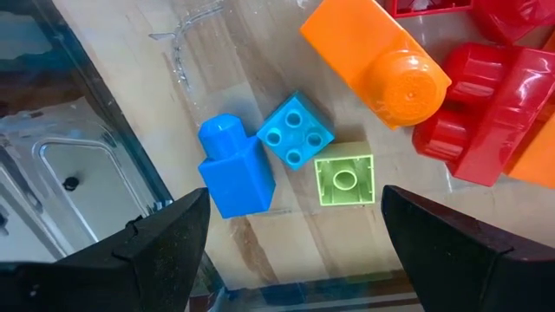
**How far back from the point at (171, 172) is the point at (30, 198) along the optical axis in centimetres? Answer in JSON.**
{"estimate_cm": 4.1}

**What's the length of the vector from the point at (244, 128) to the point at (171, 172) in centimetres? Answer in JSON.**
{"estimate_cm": 7.2}

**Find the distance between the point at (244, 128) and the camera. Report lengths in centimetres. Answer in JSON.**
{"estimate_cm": 18.7}

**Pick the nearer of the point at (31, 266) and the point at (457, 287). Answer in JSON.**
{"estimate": "point at (31, 266)"}

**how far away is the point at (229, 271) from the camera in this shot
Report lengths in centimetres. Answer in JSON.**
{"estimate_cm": 25.2}

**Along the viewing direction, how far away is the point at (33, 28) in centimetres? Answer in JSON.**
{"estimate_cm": 18.1}

